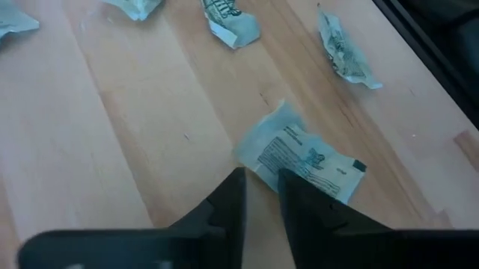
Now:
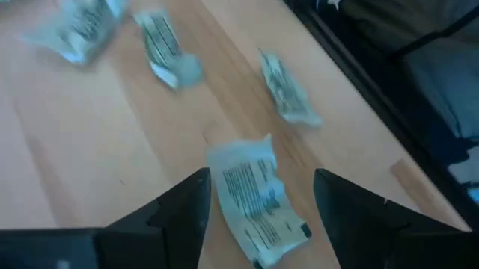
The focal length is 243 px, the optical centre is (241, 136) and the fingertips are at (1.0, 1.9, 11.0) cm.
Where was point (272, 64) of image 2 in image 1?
[332, 23]
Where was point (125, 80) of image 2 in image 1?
[184, 39]
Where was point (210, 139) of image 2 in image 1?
[268, 99]
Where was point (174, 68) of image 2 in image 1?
[232, 27]
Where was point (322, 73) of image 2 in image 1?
[381, 36]
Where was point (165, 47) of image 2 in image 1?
[224, 6]
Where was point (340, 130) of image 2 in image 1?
[400, 96]
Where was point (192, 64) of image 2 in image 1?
[249, 24]
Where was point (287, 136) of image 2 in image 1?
[344, 99]
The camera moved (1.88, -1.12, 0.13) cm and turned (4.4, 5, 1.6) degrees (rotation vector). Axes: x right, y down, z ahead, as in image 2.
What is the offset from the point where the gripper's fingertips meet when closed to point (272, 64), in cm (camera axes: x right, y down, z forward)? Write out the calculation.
Match in image 1: (332, 23)
Lens distortion: small
With the camera's turn undone = (332, 23) rotated by (-4.4, -5, -1.6) degrees = (303, 46)
Disparity in x = 303 - 272 = 31 px
Pixels from centre = 303 - 241 = 62 px
Depth = (focal length · move right - pixels from centre · move ahead) / disparity = (243 · 1.88 - 62 · 0.13) / 31 = (456.84 - 8.06) / 31 = 448.78 / 31 = 14.5 cm
Right of the camera = (x - centre x) · depth / focal length = (272 - 241) · 14.5 / 243 = 1.8 cm
Down from the camera = (y - centre y) · depth / focal length = (64 - 136) · 14.5 / 243 = -4.3 cm
From the fingertips = (right, down, depth) - fingertips = (1.8, -4.3, 14.5) - (1.0, 1.9, 11.0) = (0.8, -6.2, 3.5) cm
Between the fingers? no
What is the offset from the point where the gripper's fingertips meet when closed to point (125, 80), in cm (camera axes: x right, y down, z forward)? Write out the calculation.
Match in image 1: (184, 39)
Lens distortion: small
With the camera's turn undone = (184, 39) rotated by (-4.4, -5, -1.6) degrees = (161, 60)
Disparity in x = 161 - 125 = 36 px
Pixels from centre = 161 - 241 = -80 px
Depth = (focal length · move right - pixels from centre · move ahead) / disparity = (243 · 1.88 - (-80) · 0.13) / 36 = (456.84 - (-10.4)) / 36 = 467.24 / 36 = 13.0 cm
Right of the camera = (x - centre x) · depth / focal length = (125 - 241) · 13.0 / 243 = -6.2 cm
Down from the camera = (y - centre y) · depth / focal length = (80 - 136) · 13.0 / 243 = -3.0 cm
From the fingertips = (right, down, depth) - fingertips = (-6.2, -3.0, 13.0) - (1.0, 1.9, 11.0) = (-7.2, -4.9, 2.0) cm
Between the fingers? no
